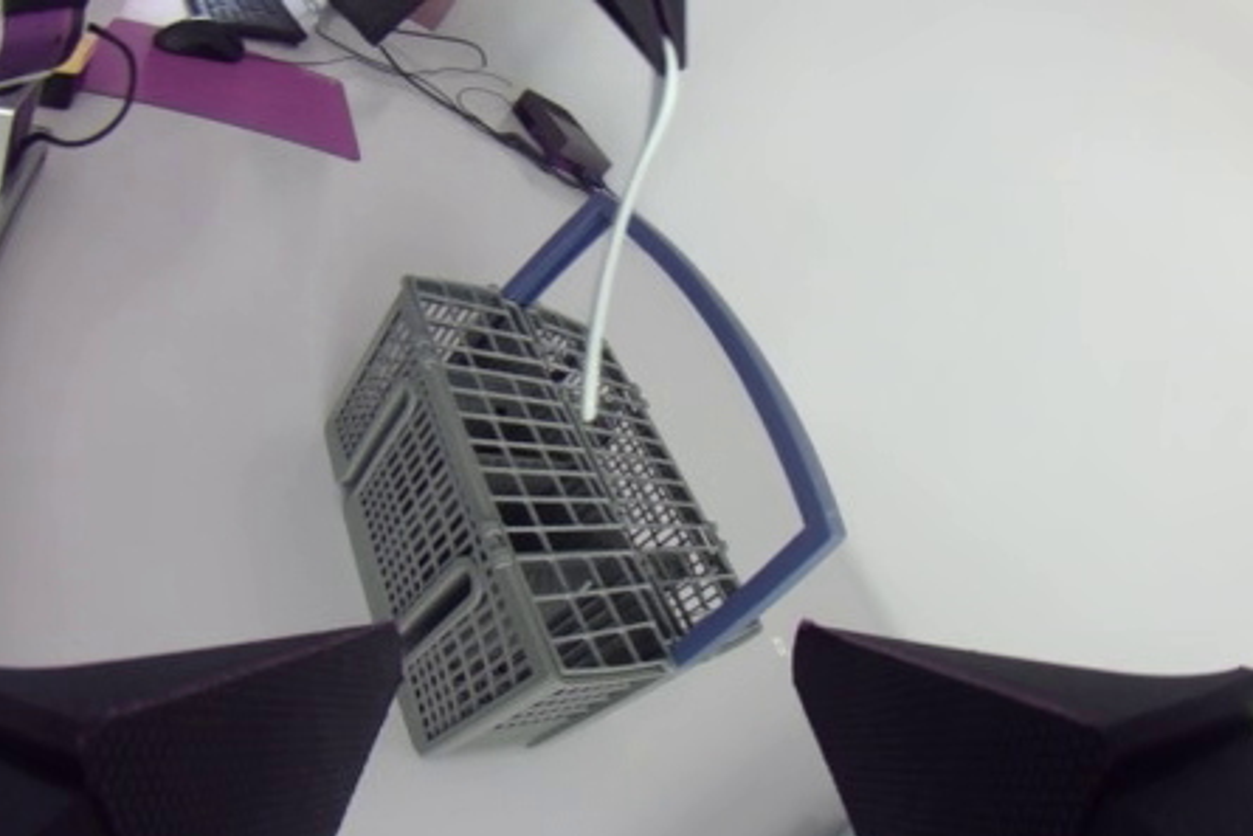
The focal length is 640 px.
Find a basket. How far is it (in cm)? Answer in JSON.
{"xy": [539, 547], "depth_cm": 25.3}
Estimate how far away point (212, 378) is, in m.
0.326
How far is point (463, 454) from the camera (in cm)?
25.2
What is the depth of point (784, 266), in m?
0.892
